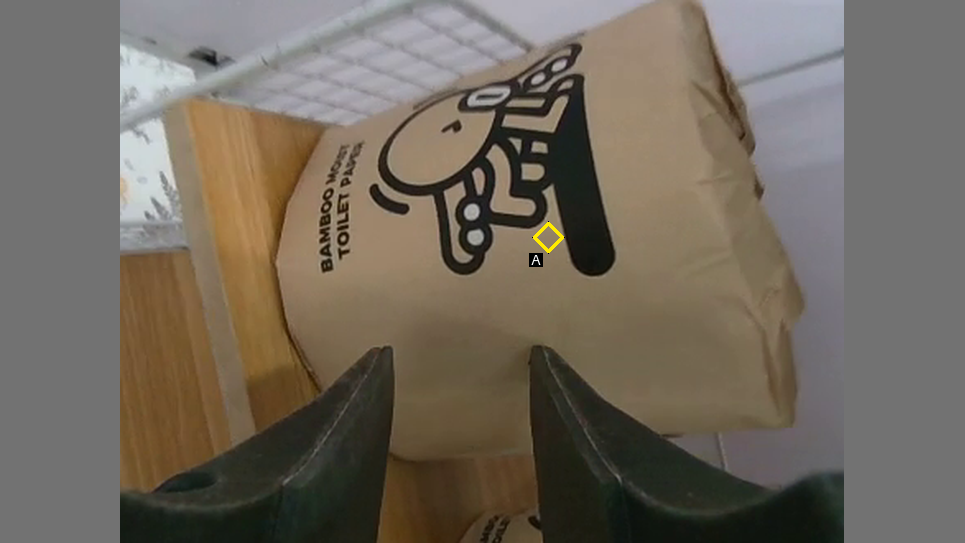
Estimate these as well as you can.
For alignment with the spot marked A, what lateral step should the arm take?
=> right by 2 cm
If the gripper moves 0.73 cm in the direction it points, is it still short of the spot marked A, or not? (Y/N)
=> Y
